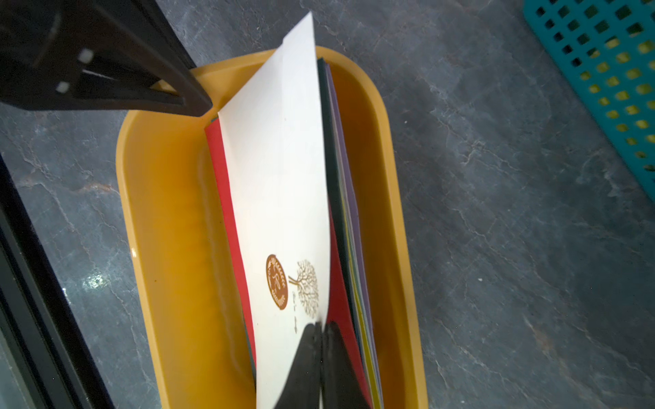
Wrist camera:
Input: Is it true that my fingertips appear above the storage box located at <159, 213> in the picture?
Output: no
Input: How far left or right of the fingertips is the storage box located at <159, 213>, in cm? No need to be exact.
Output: 12 centimetres left
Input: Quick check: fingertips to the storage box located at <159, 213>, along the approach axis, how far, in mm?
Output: 82 millimetres
